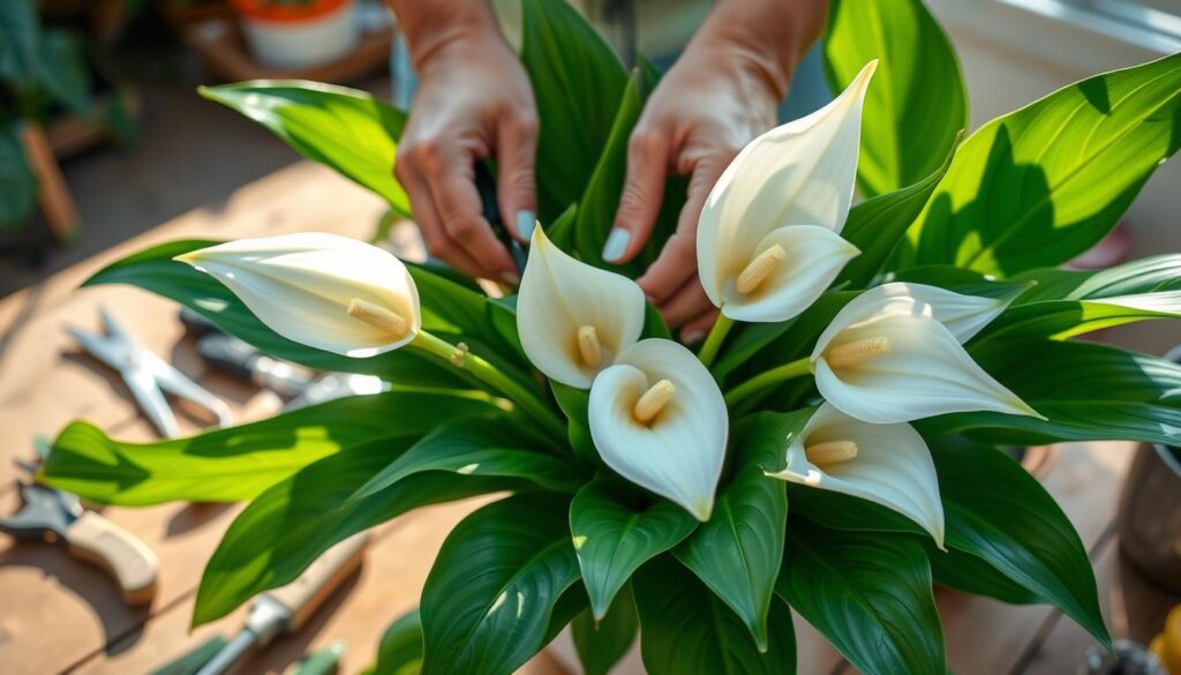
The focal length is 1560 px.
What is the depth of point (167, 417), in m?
1.30
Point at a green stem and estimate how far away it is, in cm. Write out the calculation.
Pixel: (493, 380)
Edge pixels: (420, 332), (564, 427)
Span in pixels = √((564 − 420)² + (427 − 332)²) = 173 px
Physical span ≈ 9.8 cm
Depth = focal length × physical span ÷ span in pixels = 1560 × 9.8 ÷ 173 = 88.4 cm
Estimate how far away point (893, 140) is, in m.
1.02
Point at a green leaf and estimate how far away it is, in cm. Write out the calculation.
Pixel: (242, 450)
Edge pixels: (47, 482), (494, 407)
Span in pixels = √((494 − 47)² + (482 − 407)²) = 453 px
Physical span ≈ 27.8 cm
Depth = focal length × physical span ÷ span in pixels = 1560 × 27.8 ÷ 453 = 95.7 cm
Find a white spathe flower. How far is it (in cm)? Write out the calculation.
Pixel: (784, 214)
Edge pixels: (730, 316), (874, 60)
Span in pixels = √((874 − 730)² + (316 − 60)²) = 294 px
Physical span ≈ 15.1 cm
Depth = focal length × physical span ÷ span in pixels = 1560 × 15.1 ÷ 294 = 80.1 cm
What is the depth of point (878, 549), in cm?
85.8
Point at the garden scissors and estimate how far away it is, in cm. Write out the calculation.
Pixel: (147, 375)
Edge pixels: (66, 327), (225, 426)
Span in pixels = √((225 − 66)² + (426 − 327)²) = 187 px
Physical span ≈ 16.1 cm
Depth = focal length × physical span ÷ span in pixels = 1560 × 16.1 ÷ 187 = 134.3 cm
